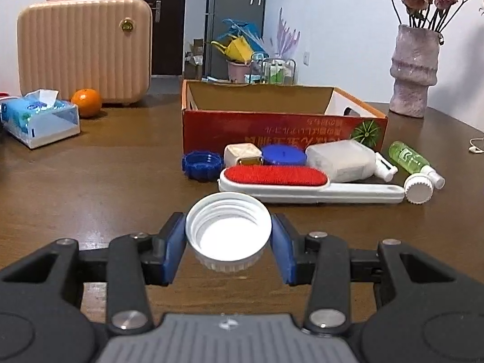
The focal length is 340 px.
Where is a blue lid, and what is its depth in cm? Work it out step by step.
Location: (278, 155)
Edge pixels: (262, 154), (306, 154)
Size in pixels = 306 - 262 = 44 px
True size: about 6.2 cm
Distance = focal length * true size / size in pixels = 340 * 6.2 / 44 = 47.9 cm
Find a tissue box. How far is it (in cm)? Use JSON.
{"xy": [39, 124], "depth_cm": 48.0}
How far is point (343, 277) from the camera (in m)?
0.074
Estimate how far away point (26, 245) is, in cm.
27.2
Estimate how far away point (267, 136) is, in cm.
50.2
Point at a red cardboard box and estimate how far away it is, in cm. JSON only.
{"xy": [298, 116], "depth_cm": 49.5}
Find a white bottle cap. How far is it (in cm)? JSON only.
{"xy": [418, 187], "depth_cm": 37.9}
